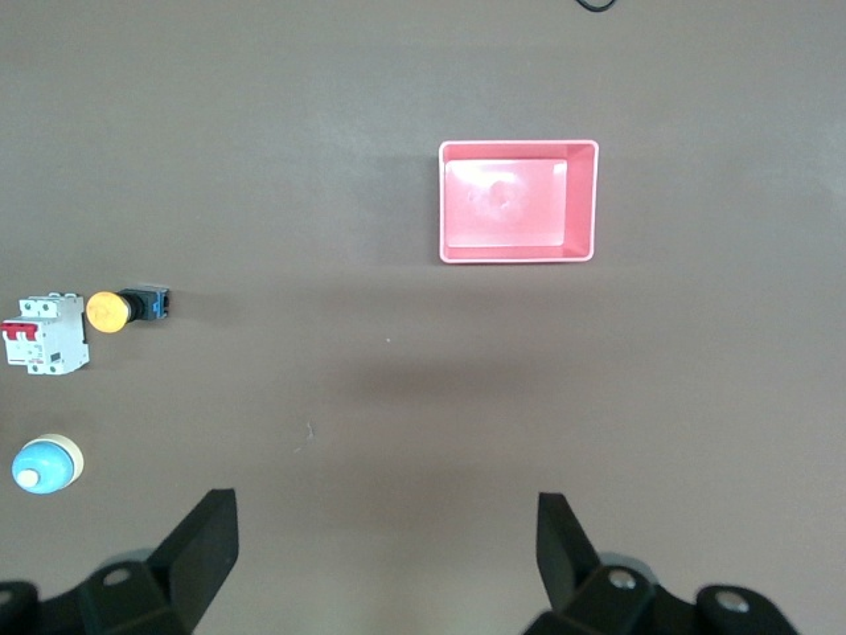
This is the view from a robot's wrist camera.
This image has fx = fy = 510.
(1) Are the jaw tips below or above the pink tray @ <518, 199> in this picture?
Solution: below
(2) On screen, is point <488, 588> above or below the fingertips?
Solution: below
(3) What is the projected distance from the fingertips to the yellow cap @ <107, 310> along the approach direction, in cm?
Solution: 31.4
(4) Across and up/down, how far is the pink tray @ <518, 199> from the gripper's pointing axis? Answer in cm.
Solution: right by 11.0, up by 14.1
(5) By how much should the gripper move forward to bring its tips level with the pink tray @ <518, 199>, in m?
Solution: 0.385
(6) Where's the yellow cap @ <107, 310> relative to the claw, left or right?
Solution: left
